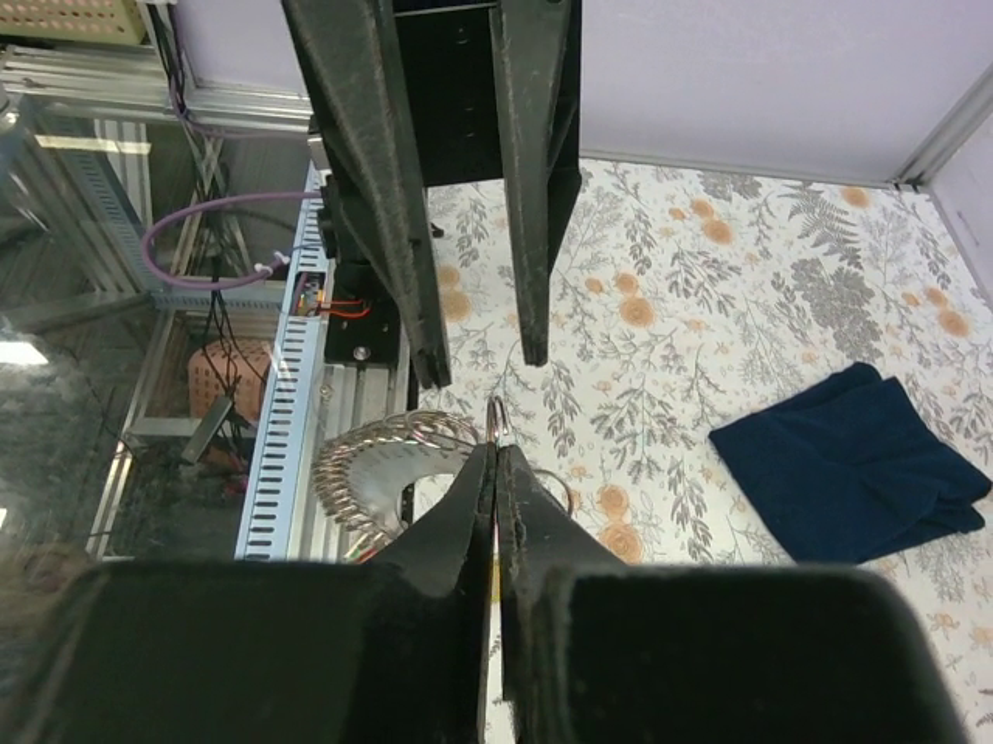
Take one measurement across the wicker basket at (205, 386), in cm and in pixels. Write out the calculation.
Physical size ≈ 6.5 cm
Opposite edges: (190, 380), (262, 380)
Apparent size = 262 − 190 = 72 px
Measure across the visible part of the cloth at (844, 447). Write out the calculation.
Physical size ≈ 17.1 cm
Opposite edges: (815, 386), (893, 550)
Apparent size = √((893 − 815)² + (550 − 386)²) = 182 px
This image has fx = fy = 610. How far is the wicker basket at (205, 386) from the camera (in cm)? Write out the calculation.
Depth = focal length × physical size / apparent size = 610 × 6.5 / 72 = 55.1 cm
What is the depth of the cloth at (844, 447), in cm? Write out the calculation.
Depth = focal length × physical size / apparent size = 610 × 17.1 / 182 = 57.3 cm
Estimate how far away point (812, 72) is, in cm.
75.7
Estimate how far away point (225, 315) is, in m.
0.593
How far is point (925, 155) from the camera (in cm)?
86.2
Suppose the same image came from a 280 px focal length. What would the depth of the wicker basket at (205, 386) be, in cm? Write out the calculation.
Depth = focal length × physical size / apparent size = 280 × 6.5 / 72 = 25.3 cm
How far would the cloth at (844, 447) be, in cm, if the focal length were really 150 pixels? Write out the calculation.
Depth = focal length × physical size / apparent size = 150 × 17.1 / 182 = 14.1 cm
